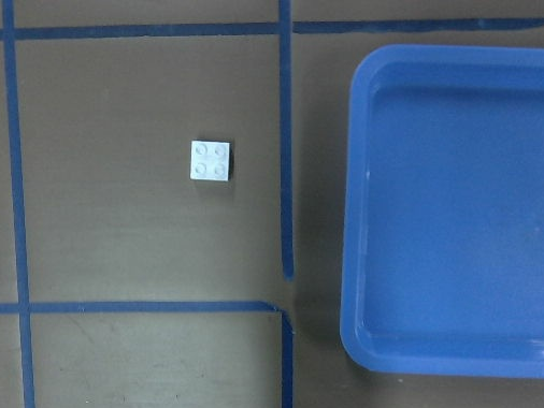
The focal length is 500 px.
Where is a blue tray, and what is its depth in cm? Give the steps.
Position in the image: (460, 255)
Edge pixels: (457, 373), (468, 47)
Apparent span = √((468 − 457)² + (373 − 47)²) = 326 px
True span ≈ 26.5 cm
Distance from the camera = focal length × true span ÷ apparent span = 500 × 26.5 ÷ 326 = 40.6 cm
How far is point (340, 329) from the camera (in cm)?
42.0
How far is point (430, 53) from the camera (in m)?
0.396
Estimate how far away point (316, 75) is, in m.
0.431
